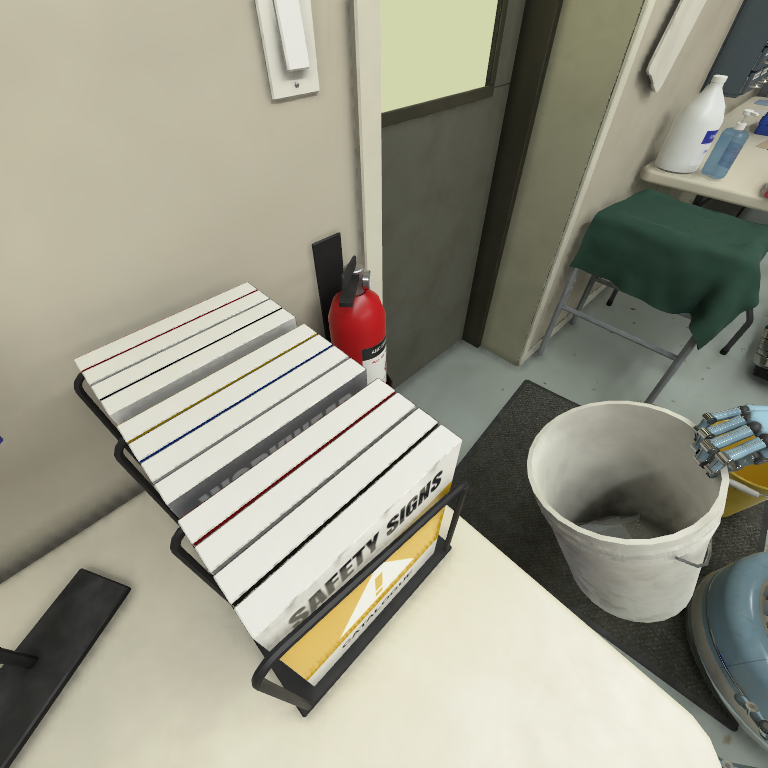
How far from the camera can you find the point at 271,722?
423 millimetres

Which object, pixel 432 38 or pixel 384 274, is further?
pixel 384 274

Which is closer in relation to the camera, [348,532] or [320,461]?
[348,532]

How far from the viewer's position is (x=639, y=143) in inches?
57.80

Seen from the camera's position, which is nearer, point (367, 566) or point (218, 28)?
point (367, 566)

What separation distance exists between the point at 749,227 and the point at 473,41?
112.5cm

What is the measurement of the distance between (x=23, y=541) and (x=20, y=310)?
1.145ft

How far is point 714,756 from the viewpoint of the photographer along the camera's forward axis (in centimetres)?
40.4

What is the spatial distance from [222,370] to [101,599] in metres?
0.364

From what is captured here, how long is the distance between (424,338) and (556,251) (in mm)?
612

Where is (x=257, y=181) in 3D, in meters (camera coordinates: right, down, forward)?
(-0.166, -0.266, 0.508)

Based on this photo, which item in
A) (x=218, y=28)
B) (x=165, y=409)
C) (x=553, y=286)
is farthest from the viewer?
(x=553, y=286)

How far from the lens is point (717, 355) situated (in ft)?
6.322

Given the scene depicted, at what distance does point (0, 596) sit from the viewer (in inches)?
20.01

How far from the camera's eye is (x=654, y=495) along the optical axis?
0.909 meters

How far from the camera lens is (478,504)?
4.562 feet

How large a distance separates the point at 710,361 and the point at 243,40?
231.2cm

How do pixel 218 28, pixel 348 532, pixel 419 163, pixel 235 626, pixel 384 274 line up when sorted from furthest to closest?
pixel 384 274
pixel 419 163
pixel 235 626
pixel 218 28
pixel 348 532

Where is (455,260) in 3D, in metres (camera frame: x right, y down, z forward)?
(0.288, -0.497, 1.553)

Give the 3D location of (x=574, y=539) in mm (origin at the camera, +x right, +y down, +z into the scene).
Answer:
(336, 275, 682)

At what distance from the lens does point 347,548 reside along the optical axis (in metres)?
0.275

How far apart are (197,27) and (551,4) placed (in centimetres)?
115.7

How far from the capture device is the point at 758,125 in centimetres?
187.6
